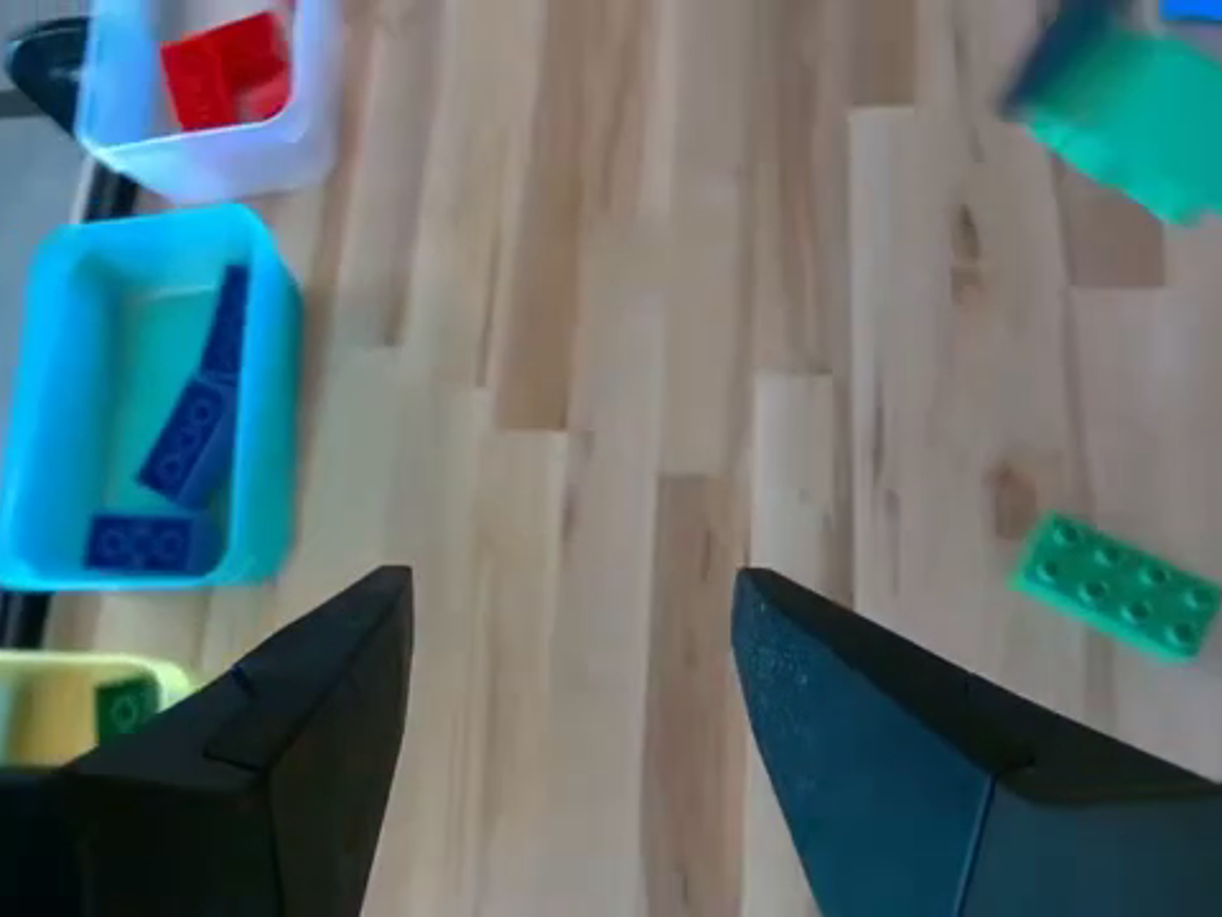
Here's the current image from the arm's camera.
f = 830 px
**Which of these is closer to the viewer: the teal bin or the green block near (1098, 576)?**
The nearer one is the green block.

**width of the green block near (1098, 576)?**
Roughly 3.5 cm.

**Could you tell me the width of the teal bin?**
I'd put it at 13.6 cm.

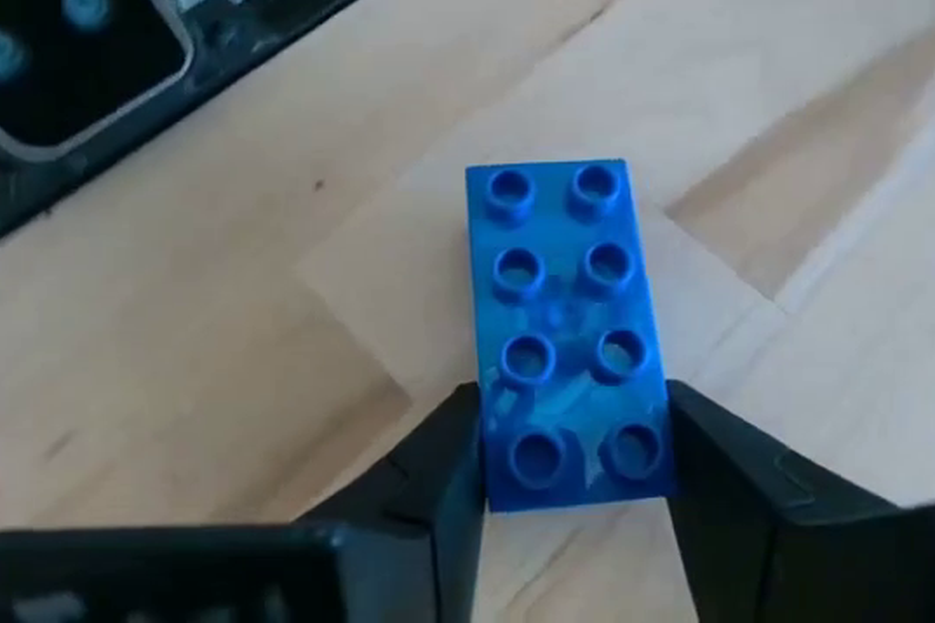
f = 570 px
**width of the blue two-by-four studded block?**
Roughly 3.0 cm.

